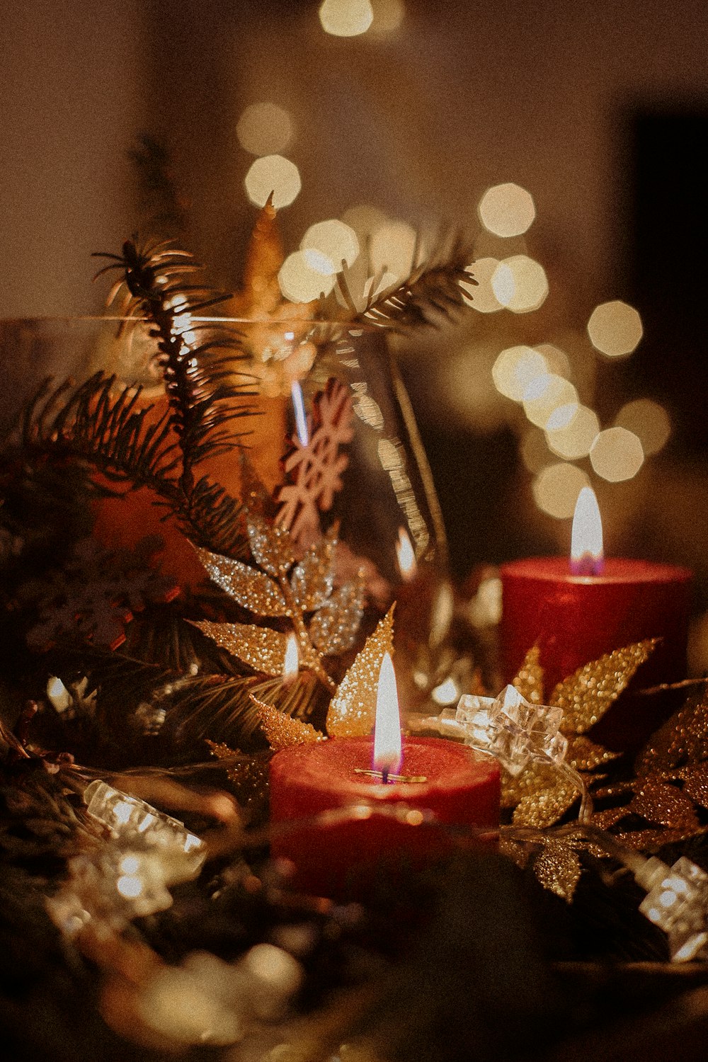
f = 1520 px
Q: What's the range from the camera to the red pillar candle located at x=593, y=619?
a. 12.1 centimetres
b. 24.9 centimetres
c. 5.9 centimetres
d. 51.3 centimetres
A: d.
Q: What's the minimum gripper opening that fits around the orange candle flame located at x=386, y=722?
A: 0.7 centimetres
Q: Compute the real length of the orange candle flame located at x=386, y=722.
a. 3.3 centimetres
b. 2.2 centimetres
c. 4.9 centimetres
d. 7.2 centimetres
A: a.
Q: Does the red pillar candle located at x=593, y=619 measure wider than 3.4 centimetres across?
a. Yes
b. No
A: a.
